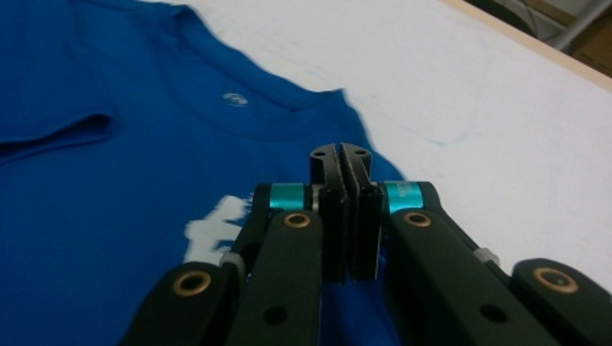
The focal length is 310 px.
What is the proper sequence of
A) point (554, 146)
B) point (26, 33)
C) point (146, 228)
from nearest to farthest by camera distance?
point (146, 228), point (26, 33), point (554, 146)

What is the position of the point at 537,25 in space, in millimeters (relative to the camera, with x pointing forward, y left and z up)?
(1765, -1315, 836)

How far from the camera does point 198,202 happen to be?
163mm

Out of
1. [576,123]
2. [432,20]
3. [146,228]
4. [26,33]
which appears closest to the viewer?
[146,228]

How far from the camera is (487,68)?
0.955 ft

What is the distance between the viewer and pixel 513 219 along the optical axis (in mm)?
206

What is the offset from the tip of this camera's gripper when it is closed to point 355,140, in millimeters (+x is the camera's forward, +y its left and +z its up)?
(81, -22, 26)

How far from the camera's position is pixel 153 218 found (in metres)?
0.154

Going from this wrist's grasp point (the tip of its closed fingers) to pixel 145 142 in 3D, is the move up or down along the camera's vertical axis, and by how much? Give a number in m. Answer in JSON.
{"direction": "up", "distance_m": 0.023}

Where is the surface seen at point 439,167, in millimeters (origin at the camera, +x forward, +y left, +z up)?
(215, -92, 3)

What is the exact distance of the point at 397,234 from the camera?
70 mm

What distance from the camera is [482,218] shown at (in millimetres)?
201

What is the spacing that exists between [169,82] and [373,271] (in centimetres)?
17.2

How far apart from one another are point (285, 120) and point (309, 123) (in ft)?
0.052

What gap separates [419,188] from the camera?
3.48 inches

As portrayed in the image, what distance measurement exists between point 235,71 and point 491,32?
0.279 metres

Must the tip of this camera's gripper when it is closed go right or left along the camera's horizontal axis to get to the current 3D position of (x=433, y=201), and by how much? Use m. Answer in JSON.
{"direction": "right", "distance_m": 0.026}

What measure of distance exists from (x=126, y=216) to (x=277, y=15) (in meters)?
0.200

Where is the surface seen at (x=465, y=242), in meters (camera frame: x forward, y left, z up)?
(0.071, -0.036, -0.016)

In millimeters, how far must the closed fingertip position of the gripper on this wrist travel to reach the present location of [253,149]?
86

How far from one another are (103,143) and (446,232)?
17.3cm

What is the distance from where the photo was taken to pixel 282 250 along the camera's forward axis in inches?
2.47

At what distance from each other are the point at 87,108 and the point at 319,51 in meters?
0.165

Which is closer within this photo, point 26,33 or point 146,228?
point 146,228

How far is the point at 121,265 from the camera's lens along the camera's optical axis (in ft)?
0.462

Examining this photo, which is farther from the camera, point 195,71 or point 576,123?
point 576,123
